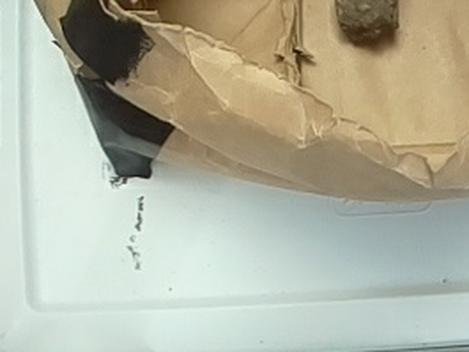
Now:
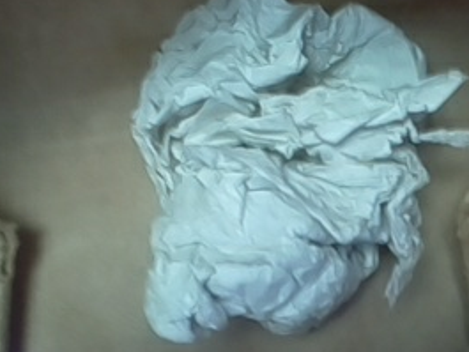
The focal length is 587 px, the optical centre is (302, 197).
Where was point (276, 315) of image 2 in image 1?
out of view
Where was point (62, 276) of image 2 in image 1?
out of view
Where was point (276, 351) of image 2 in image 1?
out of view
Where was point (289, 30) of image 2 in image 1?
out of view
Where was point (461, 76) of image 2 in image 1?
out of view
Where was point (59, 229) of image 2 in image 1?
out of view
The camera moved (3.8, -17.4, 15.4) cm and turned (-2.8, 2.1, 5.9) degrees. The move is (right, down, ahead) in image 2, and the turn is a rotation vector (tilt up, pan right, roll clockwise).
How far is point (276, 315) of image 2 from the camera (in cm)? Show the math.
Same point in image 1: out of view, so can't triangulate
Depth ≈ 10.6 cm
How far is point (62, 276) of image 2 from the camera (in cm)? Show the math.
Same point in image 1: out of view, so can't triangulate
Depth ≈ 13.1 cm
